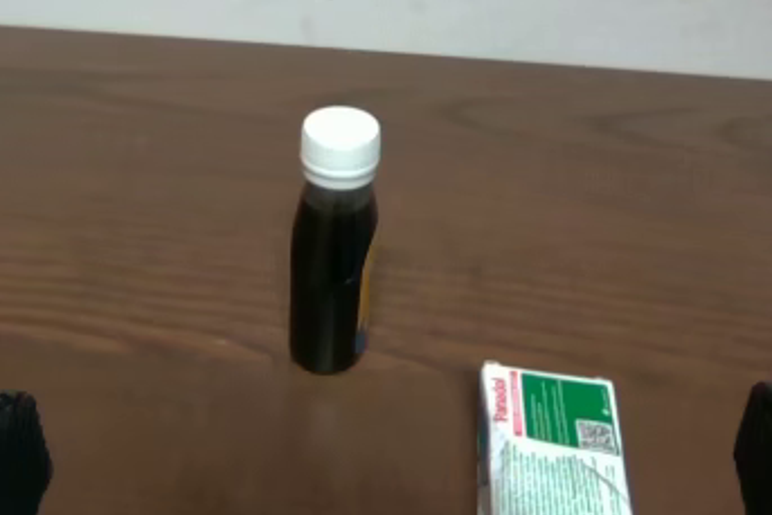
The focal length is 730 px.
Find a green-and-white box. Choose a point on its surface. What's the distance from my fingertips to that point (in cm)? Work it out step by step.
Where the fingertips would meet: pixel (368, 424), depth ~ 9.5 cm
Green-and-white box: pixel (554, 462), depth ~ 25.0 cm
Forward = object depth - fingertip depth = 25.0 - 9.5 = 15.5 cm
Right of the fingertips ~ 6.3 cm
Down from the fingertips ~ 6.8 cm
Straight-line distance = sqrt(forward**2 + right**2 + down**2) = sqrt(15.5**2 + 6.3**2 + 6.8**2) = 18.1 cm
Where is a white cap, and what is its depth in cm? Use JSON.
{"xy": [340, 147], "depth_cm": 26.8}
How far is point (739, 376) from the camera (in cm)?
33.2
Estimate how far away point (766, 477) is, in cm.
8.8
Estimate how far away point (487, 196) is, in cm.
44.8
